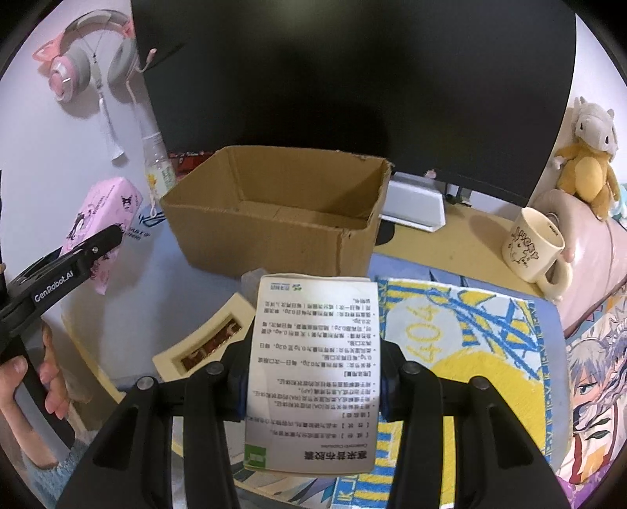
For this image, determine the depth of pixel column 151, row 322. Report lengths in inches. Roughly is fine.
9 inches

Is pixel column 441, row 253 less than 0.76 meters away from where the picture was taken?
yes

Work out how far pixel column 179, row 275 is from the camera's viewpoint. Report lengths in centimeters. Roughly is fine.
29 centimeters

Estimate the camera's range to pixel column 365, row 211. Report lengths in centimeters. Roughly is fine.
33 centimeters

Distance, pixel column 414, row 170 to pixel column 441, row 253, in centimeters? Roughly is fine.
12 centimeters

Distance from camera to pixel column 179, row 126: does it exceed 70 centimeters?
no

